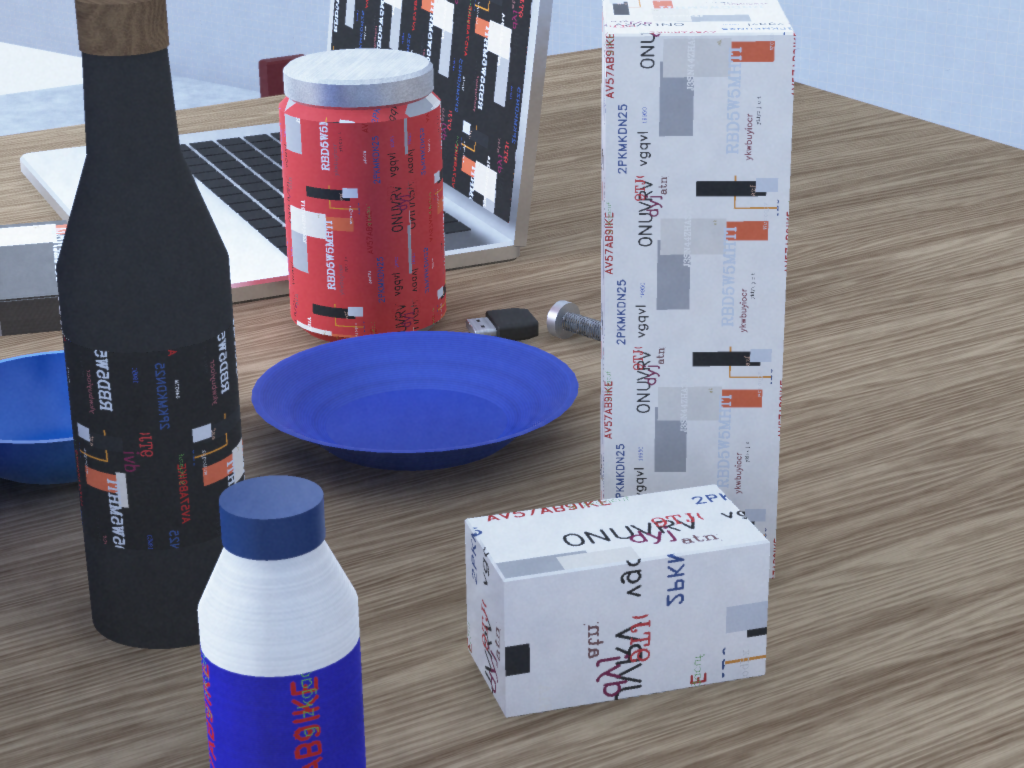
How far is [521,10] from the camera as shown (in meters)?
1.10

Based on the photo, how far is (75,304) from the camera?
679mm

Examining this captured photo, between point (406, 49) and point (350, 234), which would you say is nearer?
point (350, 234)

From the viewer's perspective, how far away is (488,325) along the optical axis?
1.01 metres

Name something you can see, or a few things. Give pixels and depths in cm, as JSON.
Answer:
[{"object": "bottle", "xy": [280, 635], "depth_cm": 56.4}]

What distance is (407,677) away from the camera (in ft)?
2.29

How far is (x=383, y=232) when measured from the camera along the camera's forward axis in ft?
3.22

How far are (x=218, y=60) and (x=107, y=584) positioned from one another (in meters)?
4.91

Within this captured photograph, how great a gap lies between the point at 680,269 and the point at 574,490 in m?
0.15

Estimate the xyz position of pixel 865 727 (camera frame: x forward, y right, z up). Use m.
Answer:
(0.665, 0.118, -0.115)

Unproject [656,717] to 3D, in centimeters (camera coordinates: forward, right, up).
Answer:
(67.2, 4.9, -11.3)

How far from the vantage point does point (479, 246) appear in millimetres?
1120

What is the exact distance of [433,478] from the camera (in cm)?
85.6

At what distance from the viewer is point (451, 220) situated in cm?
116.3

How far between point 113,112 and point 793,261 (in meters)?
0.55

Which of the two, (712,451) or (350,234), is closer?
(712,451)

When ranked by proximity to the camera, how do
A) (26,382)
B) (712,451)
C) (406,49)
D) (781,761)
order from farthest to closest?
(406,49), (26,382), (712,451), (781,761)

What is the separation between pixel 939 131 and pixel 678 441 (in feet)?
2.34
